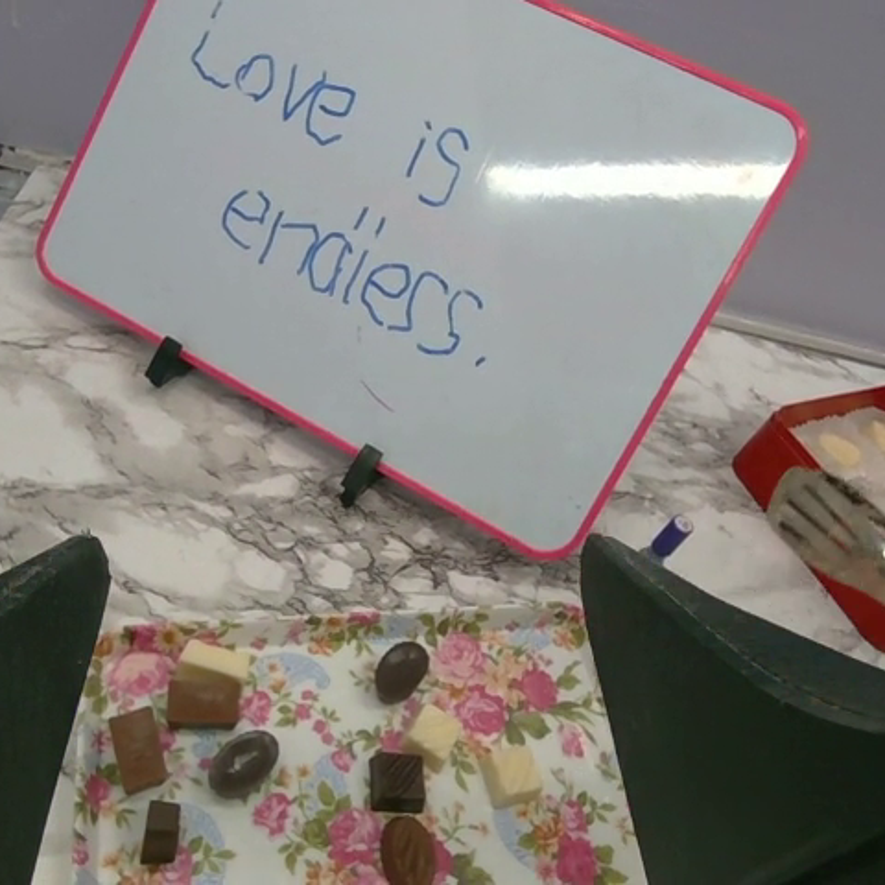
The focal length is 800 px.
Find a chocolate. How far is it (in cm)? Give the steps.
Position in the image: (402, 664)
Opposite edges: (377, 696), (423, 649)
Apparent size = √((423 - 377)² + (696 - 649)²) = 66 px
Actual size ≈ 3.5 cm
Distance from the camera = focal length × actual size / apparent size = 800 × 3.5 / 66 = 42.4 cm
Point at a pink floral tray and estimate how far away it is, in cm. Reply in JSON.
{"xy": [511, 677], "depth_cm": 46.3}
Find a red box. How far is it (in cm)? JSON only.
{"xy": [771, 452], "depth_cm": 59.7}
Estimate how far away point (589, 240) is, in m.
0.48
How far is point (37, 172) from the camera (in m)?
0.66
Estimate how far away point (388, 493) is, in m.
0.53
